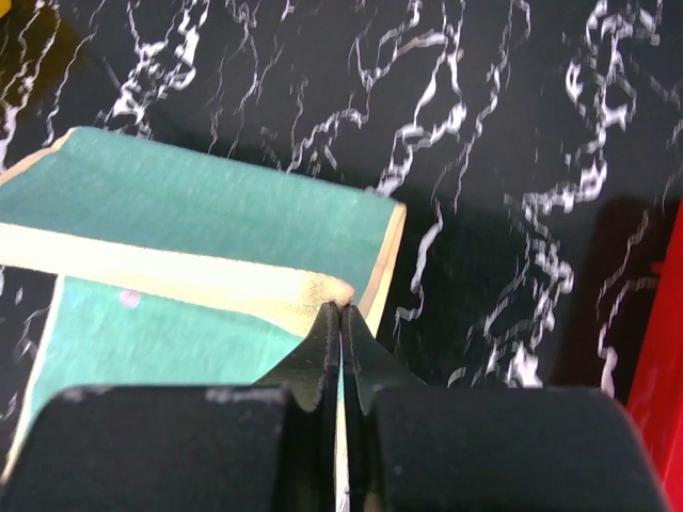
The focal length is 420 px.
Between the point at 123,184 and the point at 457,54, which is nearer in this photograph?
the point at 123,184

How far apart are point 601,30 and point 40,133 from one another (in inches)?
17.55

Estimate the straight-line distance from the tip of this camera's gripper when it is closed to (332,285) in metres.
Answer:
0.011

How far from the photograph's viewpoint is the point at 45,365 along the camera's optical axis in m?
0.310

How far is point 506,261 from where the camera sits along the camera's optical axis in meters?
0.295

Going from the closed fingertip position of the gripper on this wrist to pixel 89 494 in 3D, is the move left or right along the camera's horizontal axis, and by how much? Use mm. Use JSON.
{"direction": "left", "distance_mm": 17}

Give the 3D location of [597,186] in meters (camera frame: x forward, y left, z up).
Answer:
(0.294, -0.179, 0.053)

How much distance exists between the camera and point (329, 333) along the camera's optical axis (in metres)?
0.113

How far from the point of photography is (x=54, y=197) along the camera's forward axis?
0.266m

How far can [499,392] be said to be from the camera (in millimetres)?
34

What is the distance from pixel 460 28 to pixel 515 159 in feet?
0.361

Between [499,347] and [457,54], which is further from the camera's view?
[457,54]

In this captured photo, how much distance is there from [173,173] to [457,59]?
22.6cm

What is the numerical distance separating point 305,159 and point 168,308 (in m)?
0.148

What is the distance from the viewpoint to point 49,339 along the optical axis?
1.026 ft

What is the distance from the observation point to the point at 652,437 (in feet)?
0.773

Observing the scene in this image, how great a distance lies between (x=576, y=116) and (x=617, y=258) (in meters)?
0.106

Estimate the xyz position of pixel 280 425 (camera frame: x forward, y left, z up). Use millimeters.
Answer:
(38, 6, -15)

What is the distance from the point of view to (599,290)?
0.943 feet

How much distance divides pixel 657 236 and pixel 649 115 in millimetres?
87

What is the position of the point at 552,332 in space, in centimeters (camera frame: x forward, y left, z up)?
(28.8, -14.3, -5.0)

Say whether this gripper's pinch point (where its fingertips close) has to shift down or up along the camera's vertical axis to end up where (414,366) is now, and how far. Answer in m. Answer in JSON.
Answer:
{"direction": "down", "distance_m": 0.055}

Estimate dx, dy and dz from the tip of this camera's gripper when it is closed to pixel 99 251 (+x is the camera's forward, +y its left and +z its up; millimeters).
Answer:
(22, 100, 23)

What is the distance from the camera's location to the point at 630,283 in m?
0.286
